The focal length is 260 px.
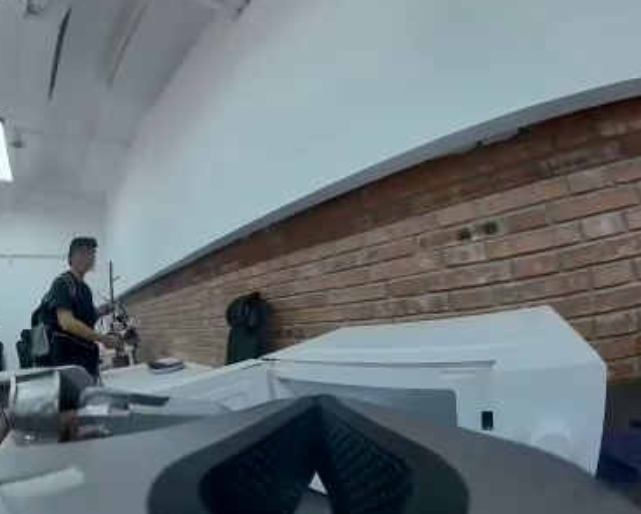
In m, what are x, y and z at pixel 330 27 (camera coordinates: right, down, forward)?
(0.035, -0.889, 0.836)

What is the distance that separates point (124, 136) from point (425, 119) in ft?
11.447

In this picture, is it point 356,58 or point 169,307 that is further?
point 169,307

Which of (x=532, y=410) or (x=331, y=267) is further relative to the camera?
(x=331, y=267)

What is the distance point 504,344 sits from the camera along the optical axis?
26.5 cm

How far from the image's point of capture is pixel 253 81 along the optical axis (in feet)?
3.672

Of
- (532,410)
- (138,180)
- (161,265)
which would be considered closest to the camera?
(532,410)

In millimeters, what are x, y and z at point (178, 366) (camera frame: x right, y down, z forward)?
(-953, 728, 1552)

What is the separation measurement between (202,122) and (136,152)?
1.753m

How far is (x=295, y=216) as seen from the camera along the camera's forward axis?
3.641ft

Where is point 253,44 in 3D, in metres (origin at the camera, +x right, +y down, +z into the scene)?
(-0.350, -1.114, 1.150)

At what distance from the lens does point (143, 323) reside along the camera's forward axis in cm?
262.3

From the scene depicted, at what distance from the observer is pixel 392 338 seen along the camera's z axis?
1.371ft

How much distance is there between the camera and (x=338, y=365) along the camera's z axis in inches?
13.47

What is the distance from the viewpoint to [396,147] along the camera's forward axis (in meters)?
0.684

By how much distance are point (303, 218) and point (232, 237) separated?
1.317ft

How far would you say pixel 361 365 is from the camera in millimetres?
320

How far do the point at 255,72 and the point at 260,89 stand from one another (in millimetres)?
146

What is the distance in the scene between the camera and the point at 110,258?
328.9cm

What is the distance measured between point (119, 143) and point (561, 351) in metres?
4.036

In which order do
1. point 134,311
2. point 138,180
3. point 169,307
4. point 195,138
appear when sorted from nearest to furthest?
point 195,138
point 169,307
point 138,180
point 134,311

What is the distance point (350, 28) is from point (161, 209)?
1.727 meters
